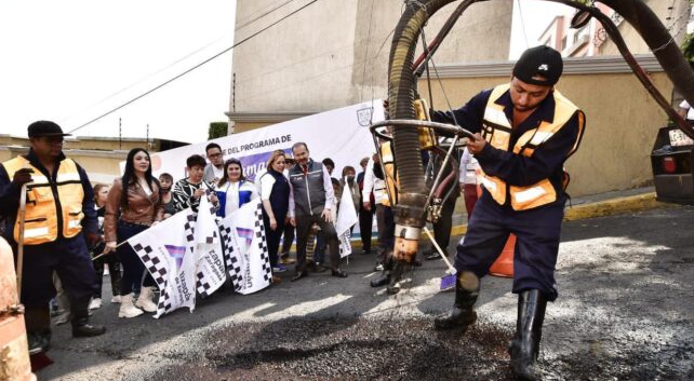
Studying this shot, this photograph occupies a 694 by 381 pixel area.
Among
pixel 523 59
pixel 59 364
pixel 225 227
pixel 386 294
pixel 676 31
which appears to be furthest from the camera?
pixel 676 31

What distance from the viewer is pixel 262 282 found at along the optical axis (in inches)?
214

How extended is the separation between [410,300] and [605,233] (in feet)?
12.4

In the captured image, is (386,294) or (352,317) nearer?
(352,317)

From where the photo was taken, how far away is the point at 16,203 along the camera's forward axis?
3692 mm

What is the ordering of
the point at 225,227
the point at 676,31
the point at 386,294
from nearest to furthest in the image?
the point at 386,294 < the point at 225,227 < the point at 676,31

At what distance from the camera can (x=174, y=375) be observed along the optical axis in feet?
10.1

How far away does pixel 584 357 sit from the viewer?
274cm

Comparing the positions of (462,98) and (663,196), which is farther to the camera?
(462,98)

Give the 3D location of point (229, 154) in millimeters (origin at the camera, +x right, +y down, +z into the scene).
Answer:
(-2734, -831, 10307)

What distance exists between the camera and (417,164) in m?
2.51

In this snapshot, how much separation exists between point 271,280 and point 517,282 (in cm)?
357

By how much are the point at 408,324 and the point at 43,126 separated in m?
3.51

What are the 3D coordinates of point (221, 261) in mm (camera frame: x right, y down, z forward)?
(-1499, 850, 5261)

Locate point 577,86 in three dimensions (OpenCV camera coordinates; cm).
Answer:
(456, -205, 868)

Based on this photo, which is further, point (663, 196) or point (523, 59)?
point (663, 196)

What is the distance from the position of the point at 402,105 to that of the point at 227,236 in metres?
3.60

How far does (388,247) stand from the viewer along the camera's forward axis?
219 inches

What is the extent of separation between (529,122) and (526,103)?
5.2 inches

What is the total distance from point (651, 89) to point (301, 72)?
12.2 meters

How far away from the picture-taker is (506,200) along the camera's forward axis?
2.83m

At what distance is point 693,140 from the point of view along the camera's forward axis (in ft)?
16.4

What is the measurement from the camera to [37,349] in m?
3.62
